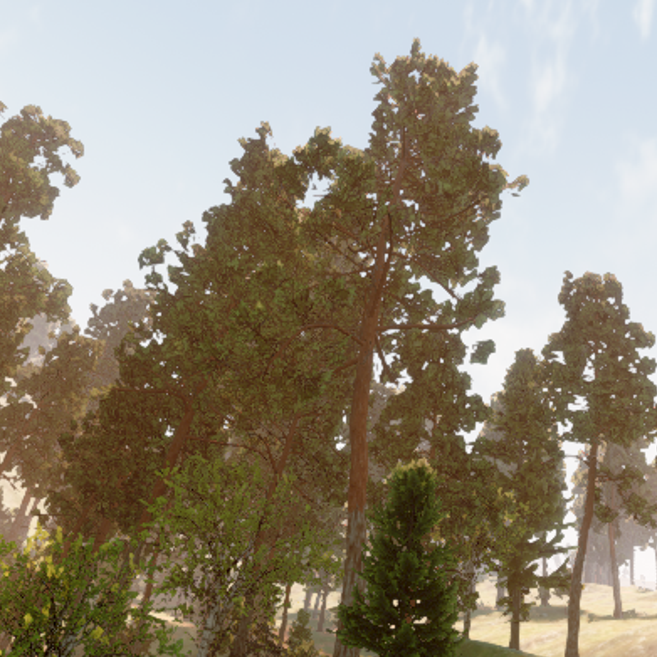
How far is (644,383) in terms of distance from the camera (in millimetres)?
39678

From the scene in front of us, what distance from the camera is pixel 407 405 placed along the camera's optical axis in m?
37.8

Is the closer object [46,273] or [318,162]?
[318,162]

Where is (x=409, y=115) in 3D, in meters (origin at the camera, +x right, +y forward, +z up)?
(7.14, 47.95, 18.79)

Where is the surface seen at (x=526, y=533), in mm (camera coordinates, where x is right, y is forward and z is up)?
(18164, 48552, -18759)

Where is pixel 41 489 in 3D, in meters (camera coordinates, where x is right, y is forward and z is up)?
(-28.43, 52.94, -15.99)

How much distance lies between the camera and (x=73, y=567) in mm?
21571

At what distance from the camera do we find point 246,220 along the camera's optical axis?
40668mm

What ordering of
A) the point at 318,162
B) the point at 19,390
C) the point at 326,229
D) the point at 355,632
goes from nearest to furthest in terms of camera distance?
1. the point at 355,632
2. the point at 318,162
3. the point at 326,229
4. the point at 19,390

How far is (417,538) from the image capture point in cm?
1760

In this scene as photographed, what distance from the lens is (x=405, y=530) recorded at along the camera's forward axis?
17962 mm

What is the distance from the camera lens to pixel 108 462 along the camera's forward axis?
36508 mm

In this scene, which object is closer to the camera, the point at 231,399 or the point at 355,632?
the point at 355,632

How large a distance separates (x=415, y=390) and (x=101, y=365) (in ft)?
155

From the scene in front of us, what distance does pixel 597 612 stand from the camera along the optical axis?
2987 inches

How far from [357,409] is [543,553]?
31.4 meters

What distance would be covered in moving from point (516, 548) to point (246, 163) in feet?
138

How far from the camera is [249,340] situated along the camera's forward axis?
31.8 m

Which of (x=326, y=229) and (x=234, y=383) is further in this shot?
(x=326, y=229)

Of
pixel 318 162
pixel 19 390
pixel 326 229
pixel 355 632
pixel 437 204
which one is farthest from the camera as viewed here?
pixel 19 390

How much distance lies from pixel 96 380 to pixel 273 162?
140ft

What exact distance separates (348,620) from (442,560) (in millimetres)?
3541

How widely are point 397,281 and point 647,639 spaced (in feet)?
136
